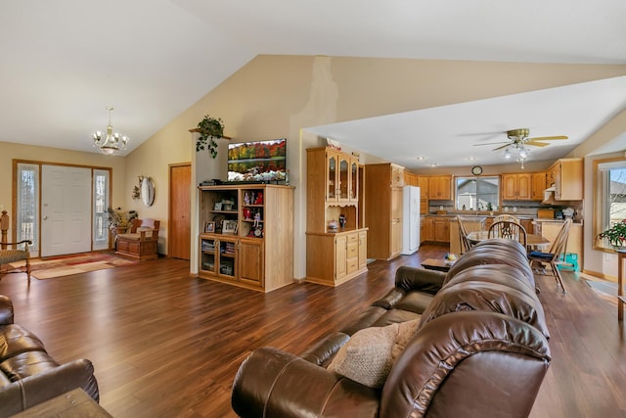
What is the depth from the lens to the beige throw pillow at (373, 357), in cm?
111.7
